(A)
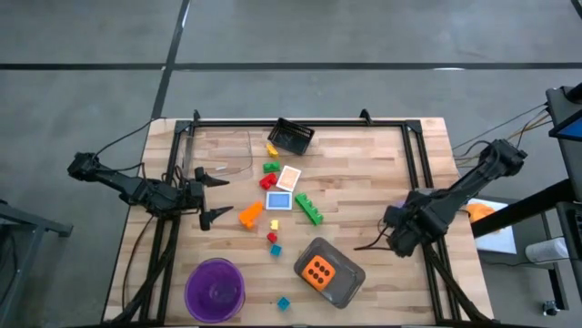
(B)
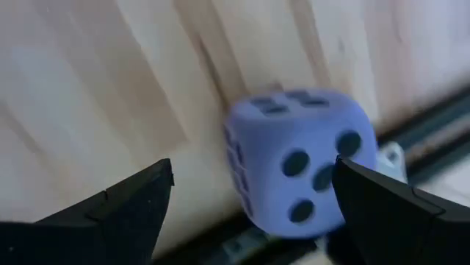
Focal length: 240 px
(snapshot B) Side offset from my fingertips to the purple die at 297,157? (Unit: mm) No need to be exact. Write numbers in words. Twenty-six millimetres right
